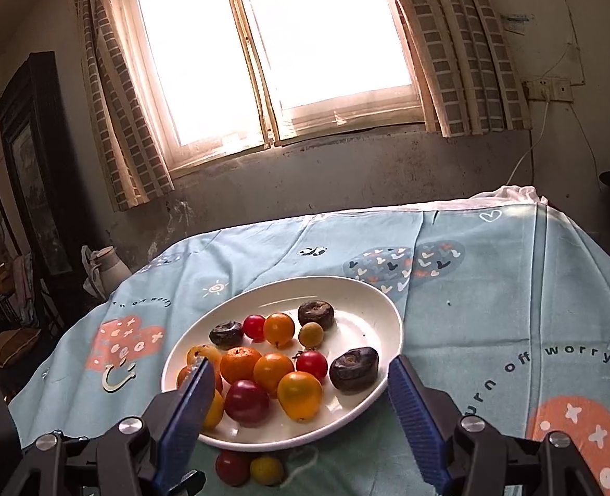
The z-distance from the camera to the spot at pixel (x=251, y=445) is 0.198 m.
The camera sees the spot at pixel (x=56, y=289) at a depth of 1.539 m.
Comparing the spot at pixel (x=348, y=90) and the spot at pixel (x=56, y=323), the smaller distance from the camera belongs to the spot at pixel (x=348, y=90).
